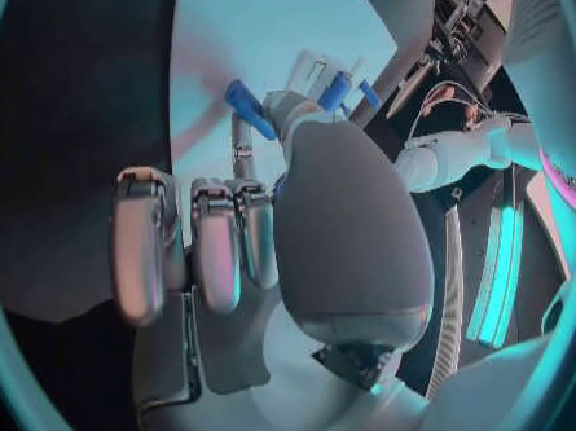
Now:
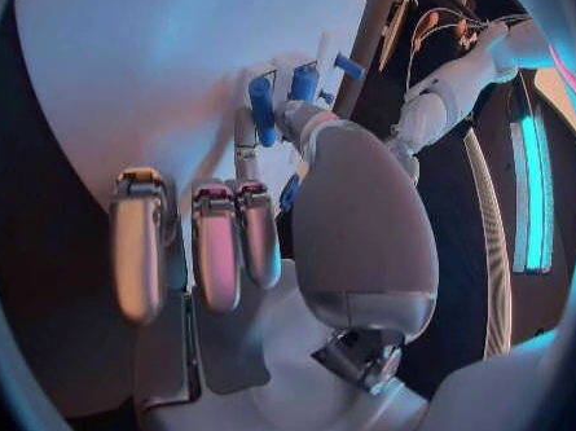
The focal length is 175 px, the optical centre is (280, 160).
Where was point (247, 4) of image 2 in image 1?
[325, 5]
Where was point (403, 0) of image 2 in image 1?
[426, 63]
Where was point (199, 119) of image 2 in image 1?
[265, 66]
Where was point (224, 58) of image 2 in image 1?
[298, 33]
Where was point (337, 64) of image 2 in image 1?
[360, 86]
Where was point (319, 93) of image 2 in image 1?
[340, 103]
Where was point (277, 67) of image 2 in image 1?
[326, 61]
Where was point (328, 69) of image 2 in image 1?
[355, 87]
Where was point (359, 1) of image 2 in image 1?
[390, 44]
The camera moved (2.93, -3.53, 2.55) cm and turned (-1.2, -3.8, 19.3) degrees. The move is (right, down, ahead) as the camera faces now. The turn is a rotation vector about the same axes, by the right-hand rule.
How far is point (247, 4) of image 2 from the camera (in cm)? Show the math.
Match in image 1: (325, 5)
Lens distortion: too large to triangulate
Depth ~ 9.2 cm
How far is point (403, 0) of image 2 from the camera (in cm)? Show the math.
Match in image 1: (426, 63)
Lens distortion: too large to triangulate
Depth ~ 102.3 cm
